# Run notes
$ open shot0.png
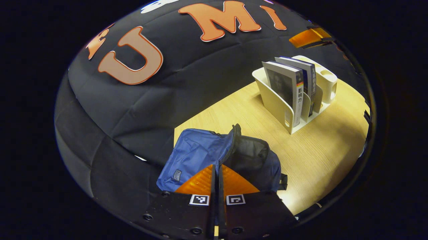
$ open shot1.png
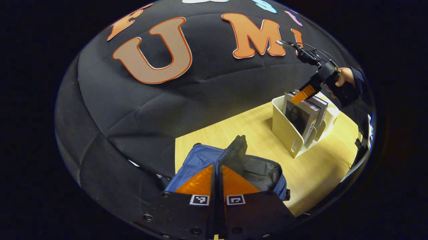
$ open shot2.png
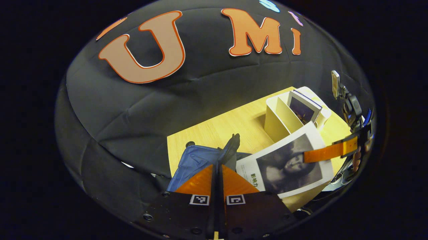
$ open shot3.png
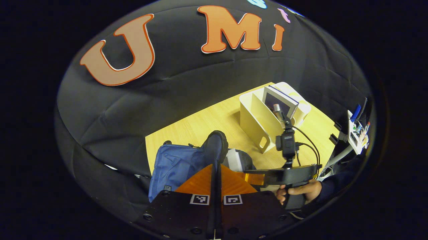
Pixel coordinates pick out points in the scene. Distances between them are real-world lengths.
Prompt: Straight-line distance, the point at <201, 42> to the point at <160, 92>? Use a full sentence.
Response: The Euclidean distance from the point at <201, 42> to the point at <160, 92> measures 0.320 meters.

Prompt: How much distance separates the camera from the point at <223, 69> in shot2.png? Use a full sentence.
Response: The depth of the point at <223, 69> in shot2.png is 0.436 meters.

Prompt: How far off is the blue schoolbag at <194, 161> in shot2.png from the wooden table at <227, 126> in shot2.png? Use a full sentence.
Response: The straight-line distance between the wooden table at <227, 126> in shot2.png and the blue schoolbag at <194, 161> in shot2.png is 0.335 meters.

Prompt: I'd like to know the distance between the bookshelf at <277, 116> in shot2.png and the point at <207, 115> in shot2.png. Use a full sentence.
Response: The actual distance between the bookshelf at <277, 116> in shot2.png and the point at <207, 115> in shot2.png is close to 0.415 meters.

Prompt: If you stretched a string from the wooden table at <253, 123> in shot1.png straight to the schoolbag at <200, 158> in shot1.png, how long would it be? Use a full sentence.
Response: The Euclidean distance from the wooden table at <253, 123> in shot1.png to the schoolbag at <200, 158> in shot1.png measures 0.408 meters.

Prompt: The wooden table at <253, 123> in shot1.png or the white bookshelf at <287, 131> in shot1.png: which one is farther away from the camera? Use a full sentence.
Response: Of the wooden table at <253, 123> in shot1.png and the white bookshelf at <287, 131> in shot1.png, the one sitting further away is the wooden table.

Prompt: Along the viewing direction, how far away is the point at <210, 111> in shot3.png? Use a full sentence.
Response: The camera is separated from the point at <210, 111> in shot3.png by 0.711 meters.

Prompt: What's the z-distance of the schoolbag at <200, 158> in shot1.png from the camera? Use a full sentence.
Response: The schoolbag at <200, 158> in shot1.png sits 0.392 meters from the camera.

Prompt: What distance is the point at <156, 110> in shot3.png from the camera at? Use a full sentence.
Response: The photo places the point at <156, 110> in shot3.png at a depth of 0.515 meters.

